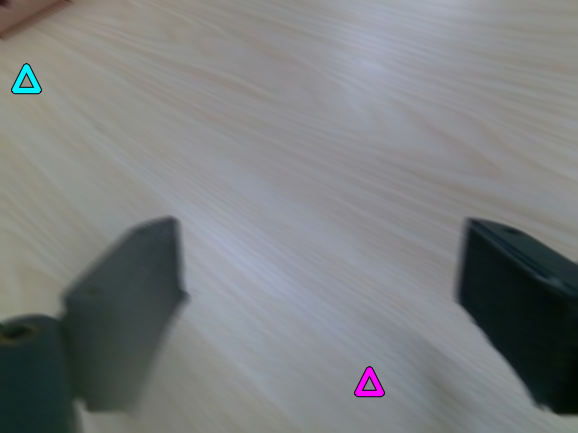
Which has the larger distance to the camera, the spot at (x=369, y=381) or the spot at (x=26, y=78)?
the spot at (x=26, y=78)

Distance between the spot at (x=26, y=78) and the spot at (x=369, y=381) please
0.325 metres

